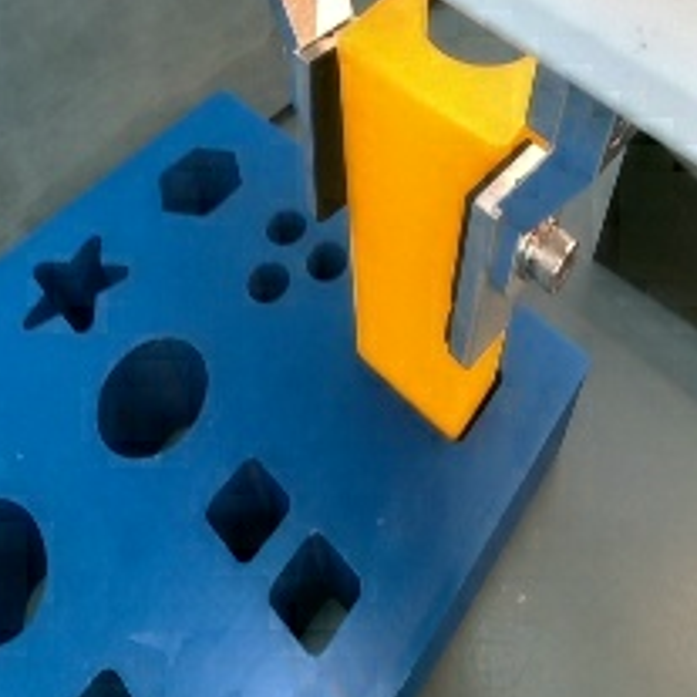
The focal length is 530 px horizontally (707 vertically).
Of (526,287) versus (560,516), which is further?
(526,287)

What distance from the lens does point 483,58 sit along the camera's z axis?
1.291 ft

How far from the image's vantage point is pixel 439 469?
0.592ft

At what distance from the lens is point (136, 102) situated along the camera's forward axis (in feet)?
1.05

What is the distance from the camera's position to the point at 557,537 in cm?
21.6

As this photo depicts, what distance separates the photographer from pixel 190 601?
0.544ft

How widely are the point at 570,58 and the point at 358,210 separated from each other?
87mm

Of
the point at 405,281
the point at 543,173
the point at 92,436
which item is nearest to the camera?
the point at 543,173

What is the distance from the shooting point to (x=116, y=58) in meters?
0.32

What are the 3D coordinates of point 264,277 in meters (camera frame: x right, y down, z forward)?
(-0.037, -0.024, 0.237)

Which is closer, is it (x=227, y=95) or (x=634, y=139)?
(x=634, y=139)

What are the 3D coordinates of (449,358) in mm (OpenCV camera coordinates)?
(31, 2, 160)

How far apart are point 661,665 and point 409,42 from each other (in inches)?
7.40

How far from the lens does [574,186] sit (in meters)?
0.09

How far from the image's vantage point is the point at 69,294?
0.25 m

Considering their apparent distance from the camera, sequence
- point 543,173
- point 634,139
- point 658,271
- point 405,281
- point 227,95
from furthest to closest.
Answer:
point 227,95, point 658,271, point 634,139, point 405,281, point 543,173

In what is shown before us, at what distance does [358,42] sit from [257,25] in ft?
0.86

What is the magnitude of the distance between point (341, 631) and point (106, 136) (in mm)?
262

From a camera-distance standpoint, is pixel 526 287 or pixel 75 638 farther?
pixel 526 287

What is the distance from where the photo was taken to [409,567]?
0.17 meters

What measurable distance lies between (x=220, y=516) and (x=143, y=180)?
0.482ft

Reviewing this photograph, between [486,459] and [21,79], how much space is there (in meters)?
0.29

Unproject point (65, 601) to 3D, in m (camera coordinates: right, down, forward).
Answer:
(-0.090, 0.061, 0.169)
